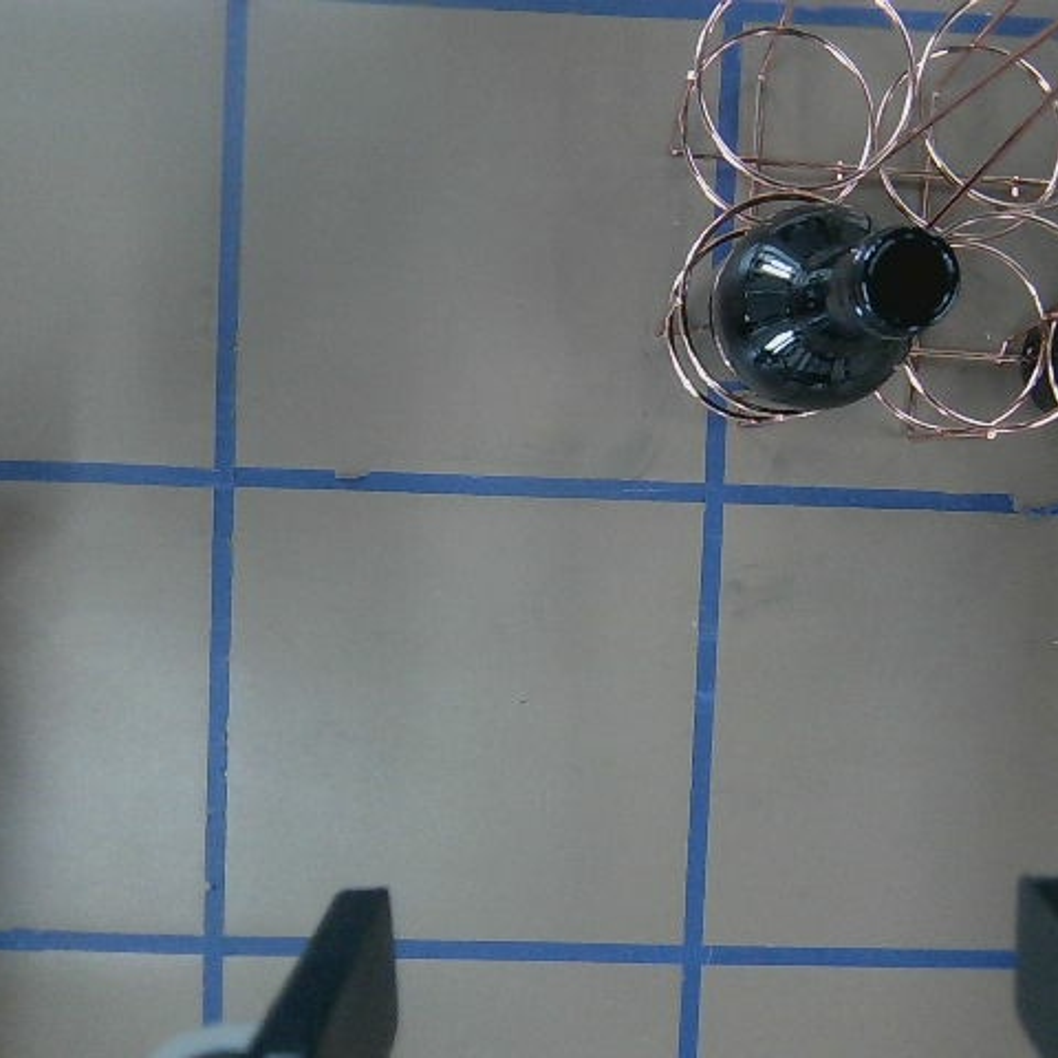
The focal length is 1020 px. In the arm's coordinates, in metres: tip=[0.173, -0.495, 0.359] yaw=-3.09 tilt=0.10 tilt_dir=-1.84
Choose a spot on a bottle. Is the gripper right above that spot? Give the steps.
Bottle: pixel (810, 320)
Going straight down, the gripper lands at: (626, 646)
Gap right in the picture ≈ 0.055 m
Gap up in the picture ≈ 0.125 m
Picture right, in the arm's axes = (cos(yaw), sin(yaw)) = (cos(-3.09), sin(-3.09)) = (-0.999, -0.052)
Picture up, in the arm's axes = (-sin(yaw), cos(yaw)) = (0.052, -0.999)
Move = gap right × picture right + gap up × picture up = 0.055 × (-0.999, -0.052) + 0.125 × (0.052, -0.999) = (-0.048, -0.128) m
Target = tip + move = (0.173, -0.495) + (-0.048, -0.128) = (0.125, -0.623) m
Distance to move = √((-0.048)² + (-0.128)²) = 0.137 m
Lined up (within 0.02 m)? 0.137 ≥ 0.02, so no
